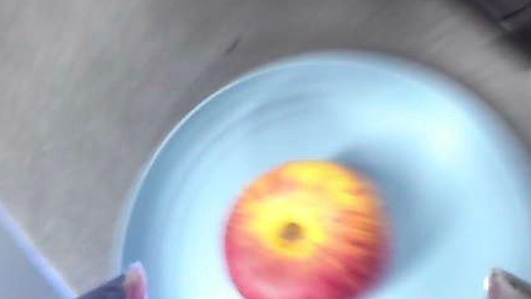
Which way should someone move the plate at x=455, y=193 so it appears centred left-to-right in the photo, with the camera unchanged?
Left
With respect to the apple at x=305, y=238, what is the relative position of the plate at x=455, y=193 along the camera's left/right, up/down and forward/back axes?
Right by 7.1 centimeters, then up by 1.6 centimeters, then forward by 5.6 centimeters
